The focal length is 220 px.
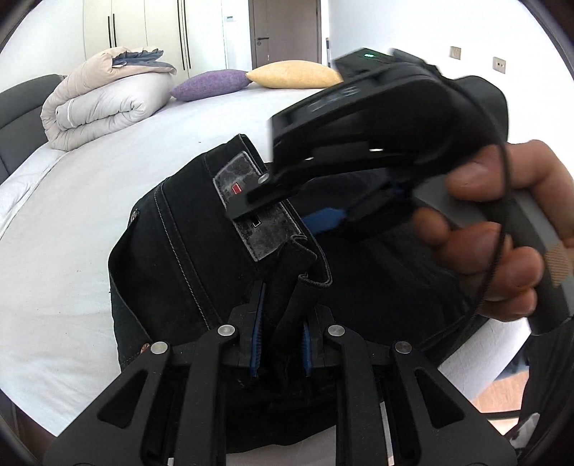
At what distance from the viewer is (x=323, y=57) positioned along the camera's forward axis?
254.8 cm

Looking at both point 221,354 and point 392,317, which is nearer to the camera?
point 221,354

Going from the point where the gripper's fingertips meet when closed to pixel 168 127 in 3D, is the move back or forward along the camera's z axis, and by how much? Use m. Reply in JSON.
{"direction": "forward", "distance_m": 0.475}

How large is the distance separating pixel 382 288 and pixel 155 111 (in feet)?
3.782

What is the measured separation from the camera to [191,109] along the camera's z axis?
29.91 inches

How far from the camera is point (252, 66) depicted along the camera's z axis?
2528 mm

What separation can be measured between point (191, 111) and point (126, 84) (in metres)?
0.409

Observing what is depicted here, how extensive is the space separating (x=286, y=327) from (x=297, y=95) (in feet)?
3.077

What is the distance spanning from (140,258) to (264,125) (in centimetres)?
46.0

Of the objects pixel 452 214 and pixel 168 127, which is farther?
pixel 168 127

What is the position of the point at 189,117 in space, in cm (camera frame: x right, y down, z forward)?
(-32.5, -40.4, 65.8)

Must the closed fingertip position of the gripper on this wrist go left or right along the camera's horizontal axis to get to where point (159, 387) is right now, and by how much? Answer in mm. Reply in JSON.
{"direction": "left", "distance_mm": 36}

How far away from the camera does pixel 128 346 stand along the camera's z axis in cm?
11.6

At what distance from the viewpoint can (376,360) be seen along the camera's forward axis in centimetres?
6.3

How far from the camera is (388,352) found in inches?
2.58

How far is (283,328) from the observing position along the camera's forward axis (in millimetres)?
88

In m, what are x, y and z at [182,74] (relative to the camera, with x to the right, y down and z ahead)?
(-1.184, -1.874, 1.940)

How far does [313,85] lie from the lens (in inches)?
34.30

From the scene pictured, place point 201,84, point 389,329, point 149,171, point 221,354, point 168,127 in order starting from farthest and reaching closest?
point 201,84
point 168,127
point 149,171
point 389,329
point 221,354

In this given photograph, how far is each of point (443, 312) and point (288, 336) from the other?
13.3cm

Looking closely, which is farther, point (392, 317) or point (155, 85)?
point (155, 85)

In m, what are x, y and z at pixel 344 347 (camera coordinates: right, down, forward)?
(0.020, 0.037, 0.065)

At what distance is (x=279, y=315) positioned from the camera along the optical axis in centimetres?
9.2

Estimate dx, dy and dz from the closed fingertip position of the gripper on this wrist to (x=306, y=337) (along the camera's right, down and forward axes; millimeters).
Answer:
(9, 2, -56)

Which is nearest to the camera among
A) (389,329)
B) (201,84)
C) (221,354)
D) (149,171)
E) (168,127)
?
(221,354)

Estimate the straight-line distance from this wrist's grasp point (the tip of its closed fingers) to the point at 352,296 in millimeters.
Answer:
53

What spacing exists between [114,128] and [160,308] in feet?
3.420
